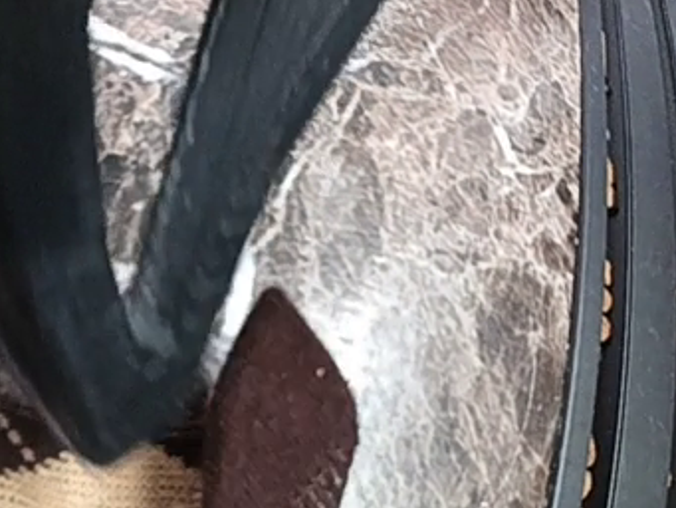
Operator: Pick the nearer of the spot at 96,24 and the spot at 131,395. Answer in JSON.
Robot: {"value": "spot at 131,395"}
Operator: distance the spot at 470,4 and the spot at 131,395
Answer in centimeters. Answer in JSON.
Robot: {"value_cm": 17.0}
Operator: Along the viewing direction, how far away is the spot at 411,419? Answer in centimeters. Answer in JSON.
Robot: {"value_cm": 13.1}
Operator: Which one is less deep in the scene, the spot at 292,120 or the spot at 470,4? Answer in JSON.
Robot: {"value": "spot at 292,120"}
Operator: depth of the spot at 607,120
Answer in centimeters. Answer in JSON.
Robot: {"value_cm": 20.4}
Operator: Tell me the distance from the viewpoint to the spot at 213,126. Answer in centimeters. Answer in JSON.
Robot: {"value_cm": 6.4}
